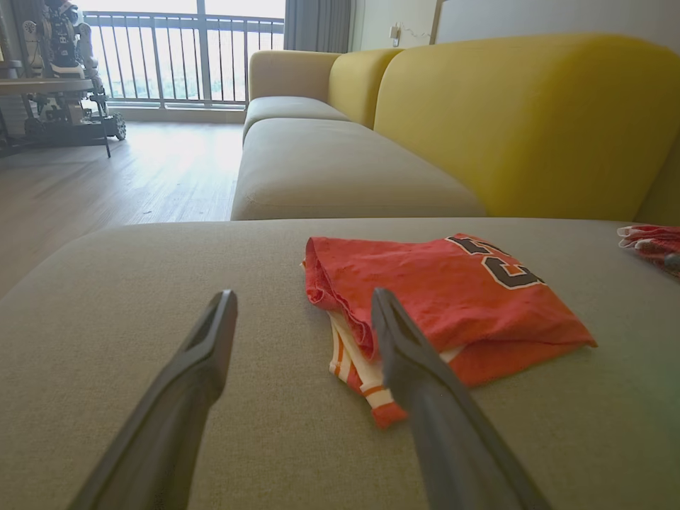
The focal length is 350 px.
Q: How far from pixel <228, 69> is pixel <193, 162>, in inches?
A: That's roughly 78.1 inches.
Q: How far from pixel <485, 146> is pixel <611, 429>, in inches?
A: That's roughly 30.1 inches.
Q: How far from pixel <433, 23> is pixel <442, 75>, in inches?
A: That's roughly 37.3 inches.
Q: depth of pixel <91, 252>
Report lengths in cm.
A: Estimated at 40.1 centimetres.
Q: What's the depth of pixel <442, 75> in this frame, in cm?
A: The depth is 111.4 centimetres.
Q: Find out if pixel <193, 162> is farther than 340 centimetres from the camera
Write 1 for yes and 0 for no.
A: 0
